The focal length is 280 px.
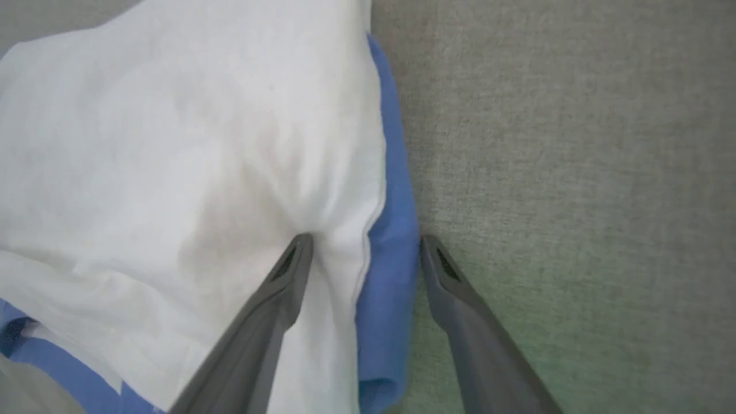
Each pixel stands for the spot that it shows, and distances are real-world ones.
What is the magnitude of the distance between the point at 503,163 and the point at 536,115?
2.0cm

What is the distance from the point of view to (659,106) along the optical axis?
0.288 feet

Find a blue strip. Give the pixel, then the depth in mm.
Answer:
(394,229), 97 mm

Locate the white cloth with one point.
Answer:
[172, 144]

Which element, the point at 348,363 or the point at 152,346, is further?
the point at 152,346

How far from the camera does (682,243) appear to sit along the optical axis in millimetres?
81

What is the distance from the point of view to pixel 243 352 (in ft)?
0.205

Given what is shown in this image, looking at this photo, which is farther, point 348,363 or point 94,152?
point 94,152

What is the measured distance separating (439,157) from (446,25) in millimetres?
57

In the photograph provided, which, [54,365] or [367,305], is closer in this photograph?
[367,305]

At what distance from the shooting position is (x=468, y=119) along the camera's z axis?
10.5cm

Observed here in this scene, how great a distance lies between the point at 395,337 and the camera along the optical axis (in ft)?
0.312

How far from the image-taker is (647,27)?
0.093 meters

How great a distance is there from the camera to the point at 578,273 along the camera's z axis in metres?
0.089

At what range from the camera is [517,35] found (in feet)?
0.344

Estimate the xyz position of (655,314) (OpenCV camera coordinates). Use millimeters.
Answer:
(87, 33, 81)

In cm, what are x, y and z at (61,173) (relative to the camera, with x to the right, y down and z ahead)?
(-18.4, -1.9, 16.3)

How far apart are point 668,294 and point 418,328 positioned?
77 mm

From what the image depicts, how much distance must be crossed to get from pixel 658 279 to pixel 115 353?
227 millimetres
